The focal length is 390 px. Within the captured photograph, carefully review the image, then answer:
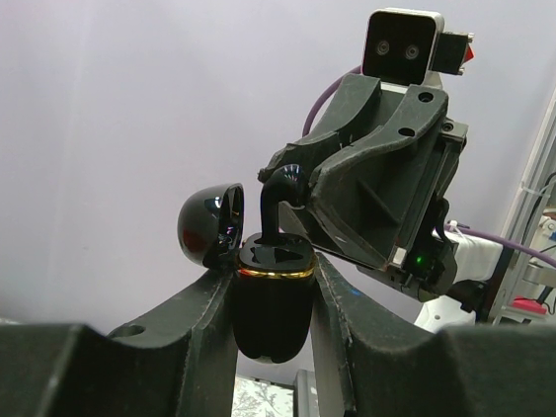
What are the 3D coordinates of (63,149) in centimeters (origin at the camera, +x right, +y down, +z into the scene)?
(-37.7, -10.3, 67.8)

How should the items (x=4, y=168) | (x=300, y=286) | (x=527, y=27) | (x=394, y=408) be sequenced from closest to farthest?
(x=394, y=408) < (x=300, y=286) < (x=527, y=27) < (x=4, y=168)

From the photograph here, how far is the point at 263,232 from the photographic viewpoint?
0.133 meters

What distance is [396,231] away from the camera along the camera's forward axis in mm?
187

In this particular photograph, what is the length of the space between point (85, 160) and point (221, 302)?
678 millimetres

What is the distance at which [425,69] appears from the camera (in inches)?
9.18

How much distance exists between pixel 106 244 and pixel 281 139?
37.4 centimetres

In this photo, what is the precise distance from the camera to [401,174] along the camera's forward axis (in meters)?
0.197

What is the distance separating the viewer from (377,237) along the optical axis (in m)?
0.186

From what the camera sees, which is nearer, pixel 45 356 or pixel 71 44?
pixel 45 356

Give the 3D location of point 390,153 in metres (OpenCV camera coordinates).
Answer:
(0.055, -0.027, 0.188)

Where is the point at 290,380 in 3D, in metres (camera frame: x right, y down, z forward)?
(0.025, 0.331, 0.738)

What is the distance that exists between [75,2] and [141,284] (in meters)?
0.492

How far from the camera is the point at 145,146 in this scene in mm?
673

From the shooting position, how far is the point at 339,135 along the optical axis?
18.5 centimetres

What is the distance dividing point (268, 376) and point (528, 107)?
2.194 ft

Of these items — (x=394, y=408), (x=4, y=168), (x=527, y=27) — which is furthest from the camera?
(x=4, y=168)

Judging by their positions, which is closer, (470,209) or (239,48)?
(239,48)

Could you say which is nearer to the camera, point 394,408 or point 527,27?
point 394,408

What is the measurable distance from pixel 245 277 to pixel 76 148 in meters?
0.673

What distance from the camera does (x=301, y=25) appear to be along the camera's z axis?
629 mm

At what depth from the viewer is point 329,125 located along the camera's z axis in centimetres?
19.0

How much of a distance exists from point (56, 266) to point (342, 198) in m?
0.728
